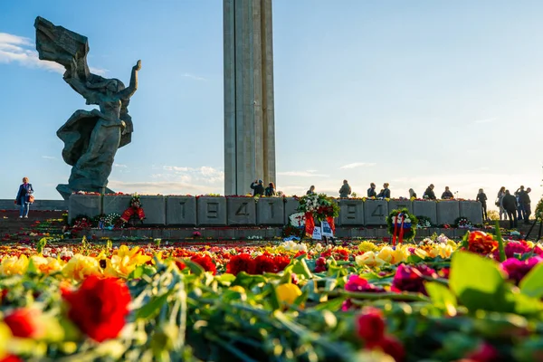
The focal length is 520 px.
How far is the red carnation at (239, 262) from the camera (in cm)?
201.4
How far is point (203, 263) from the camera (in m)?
1.931
